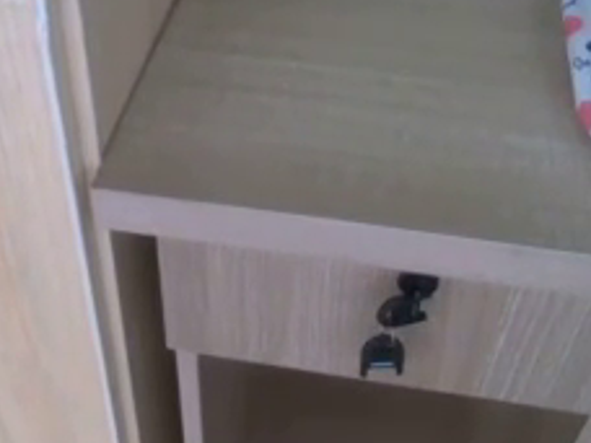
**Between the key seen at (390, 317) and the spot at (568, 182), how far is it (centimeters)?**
about 12.0 centimeters

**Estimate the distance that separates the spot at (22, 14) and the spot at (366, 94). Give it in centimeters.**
about 21.5 centimeters

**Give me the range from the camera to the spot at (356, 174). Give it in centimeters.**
about 47.0 centimeters

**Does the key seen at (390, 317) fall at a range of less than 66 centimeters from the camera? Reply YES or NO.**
YES

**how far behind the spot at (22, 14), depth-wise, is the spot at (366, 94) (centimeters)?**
about 13.6 centimeters

